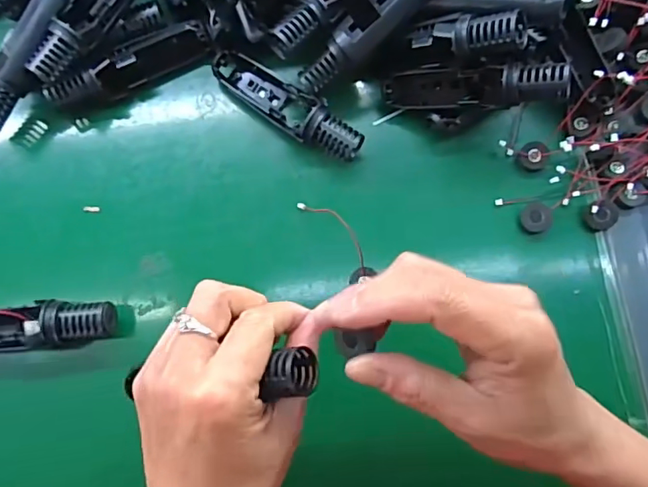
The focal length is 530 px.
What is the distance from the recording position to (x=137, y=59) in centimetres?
37.6

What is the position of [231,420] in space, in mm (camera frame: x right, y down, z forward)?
(-40, 76, 226)

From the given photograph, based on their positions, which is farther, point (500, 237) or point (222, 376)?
point (500, 237)

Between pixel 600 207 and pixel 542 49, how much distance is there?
0.379ft

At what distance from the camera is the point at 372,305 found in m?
0.22

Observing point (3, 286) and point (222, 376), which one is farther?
point (3, 286)

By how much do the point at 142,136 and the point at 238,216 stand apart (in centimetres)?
9.5

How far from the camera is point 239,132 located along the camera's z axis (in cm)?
38.9

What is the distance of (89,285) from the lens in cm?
37.3

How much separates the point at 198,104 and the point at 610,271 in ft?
1.06

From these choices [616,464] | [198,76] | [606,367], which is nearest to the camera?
[616,464]

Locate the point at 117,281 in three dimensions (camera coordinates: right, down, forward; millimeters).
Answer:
(-146, 27, 374)

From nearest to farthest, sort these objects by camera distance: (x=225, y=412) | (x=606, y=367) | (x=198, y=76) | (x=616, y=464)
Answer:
(x=225, y=412), (x=616, y=464), (x=606, y=367), (x=198, y=76)

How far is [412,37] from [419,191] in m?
0.11

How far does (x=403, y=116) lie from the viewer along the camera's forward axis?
15.43 inches

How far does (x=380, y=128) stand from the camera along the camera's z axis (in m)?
0.39

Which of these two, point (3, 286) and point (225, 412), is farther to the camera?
point (3, 286)

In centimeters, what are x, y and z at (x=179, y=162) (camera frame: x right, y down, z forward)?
(-10.5, -5.9, 38.4)

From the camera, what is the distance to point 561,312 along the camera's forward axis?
36.6 cm

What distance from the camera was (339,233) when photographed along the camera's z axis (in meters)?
0.37

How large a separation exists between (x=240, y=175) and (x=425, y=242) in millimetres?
142

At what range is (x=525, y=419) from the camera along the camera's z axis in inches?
9.02

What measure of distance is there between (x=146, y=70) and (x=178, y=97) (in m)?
0.03
